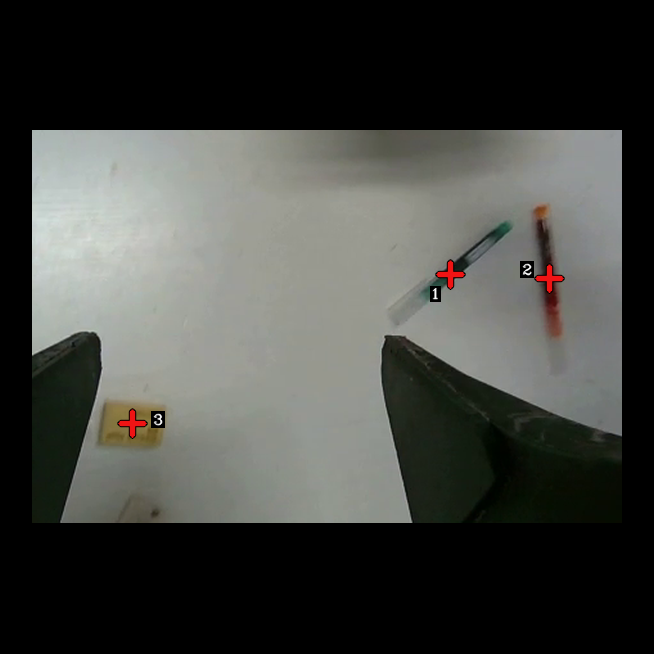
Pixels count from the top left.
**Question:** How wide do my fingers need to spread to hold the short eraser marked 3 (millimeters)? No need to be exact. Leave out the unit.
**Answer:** 23

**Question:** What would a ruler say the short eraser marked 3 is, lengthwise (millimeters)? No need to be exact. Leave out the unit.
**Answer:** 33

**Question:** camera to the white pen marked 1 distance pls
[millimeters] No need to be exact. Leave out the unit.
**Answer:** 380

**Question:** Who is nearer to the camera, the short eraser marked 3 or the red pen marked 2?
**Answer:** short eraser

